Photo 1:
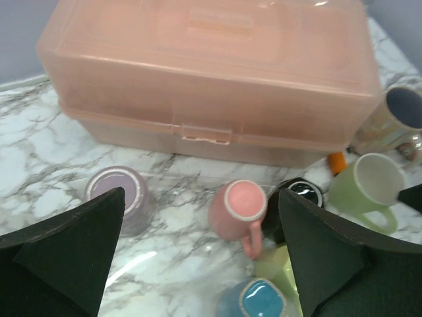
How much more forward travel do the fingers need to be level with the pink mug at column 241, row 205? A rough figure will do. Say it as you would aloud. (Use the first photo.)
Four inches
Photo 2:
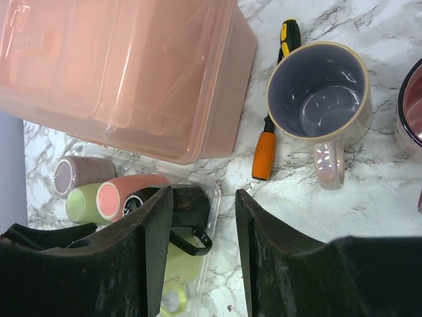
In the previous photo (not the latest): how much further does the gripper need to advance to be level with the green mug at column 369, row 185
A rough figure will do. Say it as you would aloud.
Six inches
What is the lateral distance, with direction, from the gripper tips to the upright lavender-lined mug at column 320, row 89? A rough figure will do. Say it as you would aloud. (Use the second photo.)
Five inches right
